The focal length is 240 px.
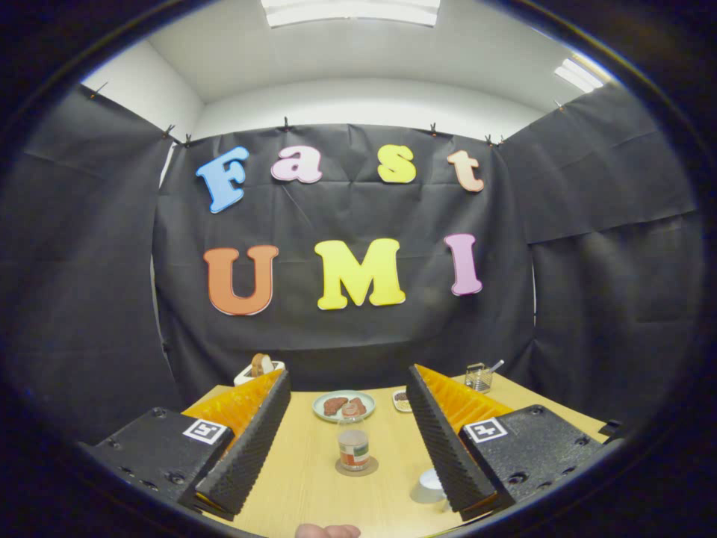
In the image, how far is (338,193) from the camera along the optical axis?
2.446ft

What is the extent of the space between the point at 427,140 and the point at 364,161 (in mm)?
288

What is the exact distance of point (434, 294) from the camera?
2.439ft

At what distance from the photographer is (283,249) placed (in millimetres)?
721

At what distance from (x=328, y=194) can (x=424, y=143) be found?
44.9cm

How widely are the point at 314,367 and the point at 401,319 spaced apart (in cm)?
32.4

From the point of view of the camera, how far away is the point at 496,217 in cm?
79.7

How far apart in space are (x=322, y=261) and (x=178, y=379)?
2.453ft

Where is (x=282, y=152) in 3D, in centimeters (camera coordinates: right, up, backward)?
(-25.9, 46.9, -73.8)

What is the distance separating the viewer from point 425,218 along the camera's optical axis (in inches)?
30.23

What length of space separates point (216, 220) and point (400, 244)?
61.4cm

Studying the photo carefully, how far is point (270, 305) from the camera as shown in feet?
2.301

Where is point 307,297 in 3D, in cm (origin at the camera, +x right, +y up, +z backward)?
(-15.2, -9.5, -71.5)

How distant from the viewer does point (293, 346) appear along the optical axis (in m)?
0.698

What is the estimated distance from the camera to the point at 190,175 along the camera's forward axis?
0.693 meters

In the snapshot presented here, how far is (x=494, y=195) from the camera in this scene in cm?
79.9

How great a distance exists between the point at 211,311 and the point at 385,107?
112.7cm

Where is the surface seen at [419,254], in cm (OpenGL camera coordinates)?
(19.2, 5.4, -75.6)
